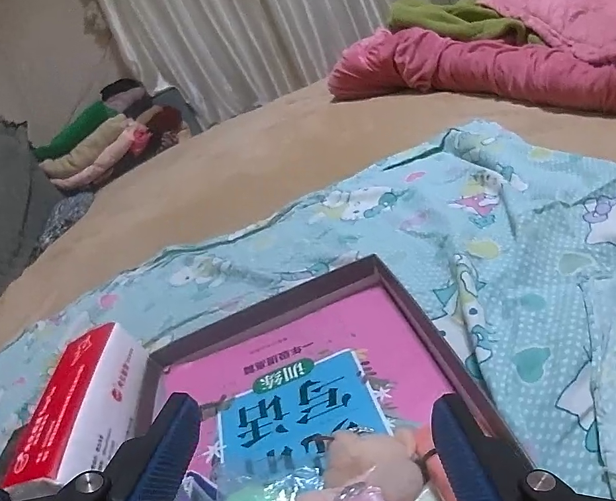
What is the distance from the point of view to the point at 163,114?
2.329 m

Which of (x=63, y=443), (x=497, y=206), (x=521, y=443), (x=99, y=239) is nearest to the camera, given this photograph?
(x=521, y=443)

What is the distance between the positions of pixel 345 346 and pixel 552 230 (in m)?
0.201

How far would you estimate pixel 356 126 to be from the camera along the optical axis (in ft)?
2.771

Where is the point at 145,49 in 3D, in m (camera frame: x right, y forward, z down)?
(-1.097, 2.381, -1.385)

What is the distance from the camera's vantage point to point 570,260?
0.903 ft

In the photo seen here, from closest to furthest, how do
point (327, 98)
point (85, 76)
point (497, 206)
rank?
point (497, 206) < point (327, 98) < point (85, 76)

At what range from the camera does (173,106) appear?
2.486 metres

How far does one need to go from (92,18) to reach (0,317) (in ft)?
7.858

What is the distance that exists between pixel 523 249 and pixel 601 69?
1.330ft

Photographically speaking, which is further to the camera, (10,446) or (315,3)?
(315,3)

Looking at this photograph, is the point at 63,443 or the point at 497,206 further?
the point at 497,206

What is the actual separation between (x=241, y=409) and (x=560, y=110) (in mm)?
637

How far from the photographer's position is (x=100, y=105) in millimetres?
1731

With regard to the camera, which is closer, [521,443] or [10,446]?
[521,443]

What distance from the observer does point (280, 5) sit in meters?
2.478

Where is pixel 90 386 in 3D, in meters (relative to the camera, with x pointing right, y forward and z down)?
(-0.161, 0.258, 0.096)

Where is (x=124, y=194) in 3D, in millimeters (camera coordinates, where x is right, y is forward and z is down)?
(-615, 1275, -197)

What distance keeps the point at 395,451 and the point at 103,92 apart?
2.898m

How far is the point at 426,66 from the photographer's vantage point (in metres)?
0.833

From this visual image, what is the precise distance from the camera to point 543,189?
0.359 metres

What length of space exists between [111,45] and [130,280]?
2.517 meters

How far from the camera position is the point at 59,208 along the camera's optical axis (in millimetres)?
1508
